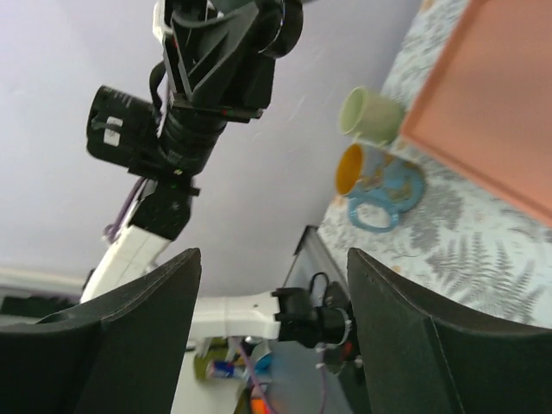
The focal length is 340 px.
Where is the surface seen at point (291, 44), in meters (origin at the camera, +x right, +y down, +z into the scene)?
(0.010, -0.113, 0.230)

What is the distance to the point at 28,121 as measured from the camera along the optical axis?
2.134 feet

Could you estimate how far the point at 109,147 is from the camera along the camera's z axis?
0.338 m

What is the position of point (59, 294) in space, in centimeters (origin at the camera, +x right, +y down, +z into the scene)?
(-51.0, 19.7, 78.8)

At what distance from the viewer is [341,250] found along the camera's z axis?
70.2 centimetres

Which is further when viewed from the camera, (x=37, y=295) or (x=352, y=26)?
(x=37, y=295)

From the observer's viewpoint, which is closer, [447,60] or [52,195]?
[447,60]

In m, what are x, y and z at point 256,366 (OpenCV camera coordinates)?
(-0.053, 0.418, 0.907)

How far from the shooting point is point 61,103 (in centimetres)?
64.7

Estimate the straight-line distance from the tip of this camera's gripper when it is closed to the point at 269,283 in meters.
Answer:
0.804

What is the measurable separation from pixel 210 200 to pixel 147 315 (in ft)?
2.350

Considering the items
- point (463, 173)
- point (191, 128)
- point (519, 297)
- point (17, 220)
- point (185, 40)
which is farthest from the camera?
point (17, 220)

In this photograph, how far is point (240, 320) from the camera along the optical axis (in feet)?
1.756

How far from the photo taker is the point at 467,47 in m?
0.477

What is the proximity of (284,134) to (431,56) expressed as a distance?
0.322 meters

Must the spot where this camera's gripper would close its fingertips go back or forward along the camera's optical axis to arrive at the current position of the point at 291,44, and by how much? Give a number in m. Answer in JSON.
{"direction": "forward", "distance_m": 0.081}

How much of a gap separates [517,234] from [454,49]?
0.290 meters

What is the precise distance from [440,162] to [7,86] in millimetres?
767

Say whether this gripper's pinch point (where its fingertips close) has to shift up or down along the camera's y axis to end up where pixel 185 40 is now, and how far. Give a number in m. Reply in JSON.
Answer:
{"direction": "up", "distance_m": 0.161}

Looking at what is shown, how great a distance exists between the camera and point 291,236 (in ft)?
2.882

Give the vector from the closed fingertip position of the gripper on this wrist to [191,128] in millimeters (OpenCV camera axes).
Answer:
(-78, -96, 164)

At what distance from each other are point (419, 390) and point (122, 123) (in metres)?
0.334

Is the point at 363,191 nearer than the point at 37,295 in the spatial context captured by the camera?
Yes

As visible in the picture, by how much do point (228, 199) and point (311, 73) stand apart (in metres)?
0.334

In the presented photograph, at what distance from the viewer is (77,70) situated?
62.8 centimetres

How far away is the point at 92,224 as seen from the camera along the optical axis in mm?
766

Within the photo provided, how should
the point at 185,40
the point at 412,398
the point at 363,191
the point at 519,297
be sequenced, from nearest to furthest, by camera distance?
1. the point at 412,398
2. the point at 185,40
3. the point at 519,297
4. the point at 363,191
